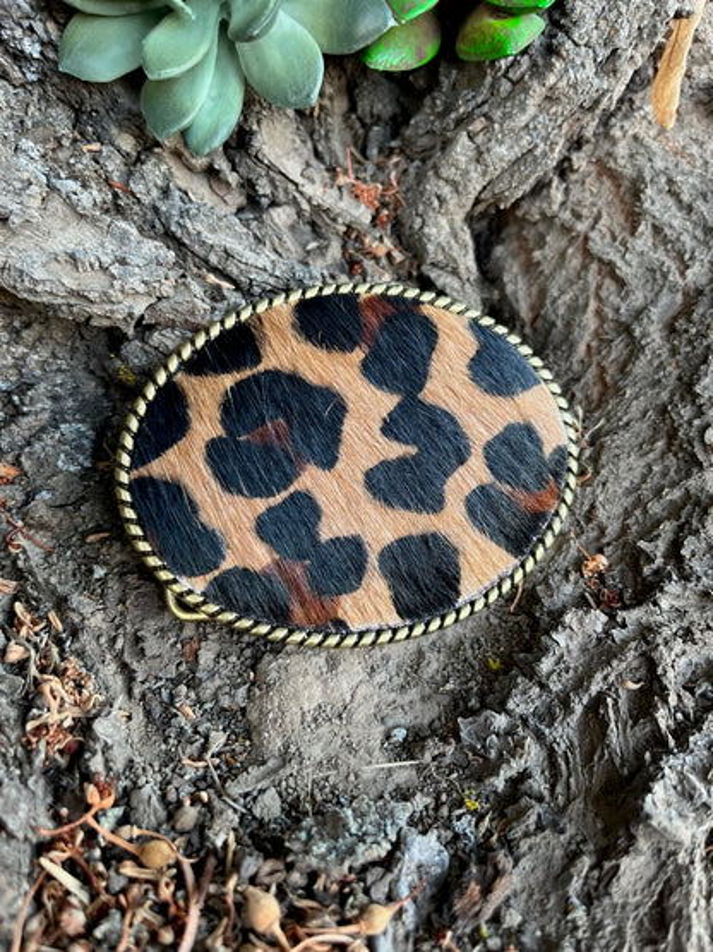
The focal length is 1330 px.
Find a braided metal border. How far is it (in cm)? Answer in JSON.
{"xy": [331, 637], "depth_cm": 26.1}
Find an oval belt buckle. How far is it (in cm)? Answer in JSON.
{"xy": [347, 467], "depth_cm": 26.9}
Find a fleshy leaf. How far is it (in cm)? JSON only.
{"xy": [218, 102], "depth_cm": 25.6}
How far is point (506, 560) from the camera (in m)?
0.270
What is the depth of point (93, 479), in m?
0.272
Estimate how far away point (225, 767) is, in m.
0.252
